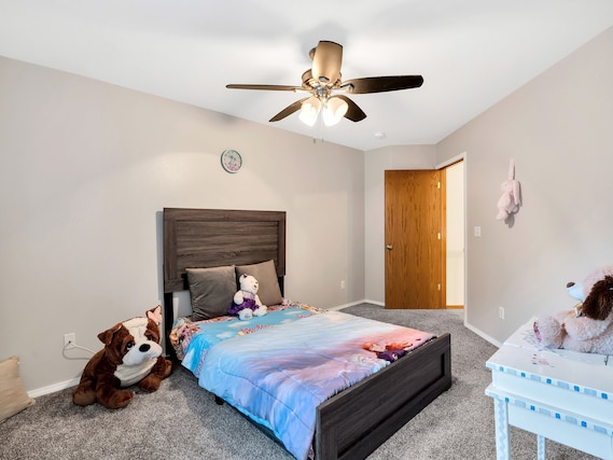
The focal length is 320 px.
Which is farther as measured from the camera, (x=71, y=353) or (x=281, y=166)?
(x=281, y=166)

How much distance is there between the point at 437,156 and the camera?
454cm

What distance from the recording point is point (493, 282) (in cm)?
332

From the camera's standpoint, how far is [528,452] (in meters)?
1.70

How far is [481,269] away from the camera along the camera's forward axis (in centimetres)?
356

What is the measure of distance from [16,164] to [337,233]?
3516 millimetres

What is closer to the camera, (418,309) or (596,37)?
(596,37)

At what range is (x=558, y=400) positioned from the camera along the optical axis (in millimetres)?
1082

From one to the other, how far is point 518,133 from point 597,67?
773mm

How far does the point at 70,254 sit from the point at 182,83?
1.63 metres

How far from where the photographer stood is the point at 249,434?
1.87 meters

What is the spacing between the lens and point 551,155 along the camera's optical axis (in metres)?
2.50

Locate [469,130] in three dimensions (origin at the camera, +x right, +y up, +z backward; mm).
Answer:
(1840, 1128, -3670)

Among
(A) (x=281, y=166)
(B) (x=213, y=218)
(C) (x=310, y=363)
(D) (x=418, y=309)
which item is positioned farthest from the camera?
(D) (x=418, y=309)

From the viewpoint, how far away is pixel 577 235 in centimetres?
227

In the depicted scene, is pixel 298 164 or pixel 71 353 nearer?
pixel 71 353

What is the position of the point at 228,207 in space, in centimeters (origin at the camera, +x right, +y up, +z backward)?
(-84, 24, -335)

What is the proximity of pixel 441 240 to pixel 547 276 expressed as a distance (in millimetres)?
2093

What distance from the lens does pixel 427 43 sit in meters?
2.11

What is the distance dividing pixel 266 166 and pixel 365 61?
5.64 ft

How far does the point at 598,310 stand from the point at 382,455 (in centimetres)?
123

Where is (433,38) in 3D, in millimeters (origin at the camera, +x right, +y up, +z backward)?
(808, 1227, -2053)

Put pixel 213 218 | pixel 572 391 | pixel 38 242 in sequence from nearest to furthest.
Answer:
pixel 572 391 → pixel 38 242 → pixel 213 218
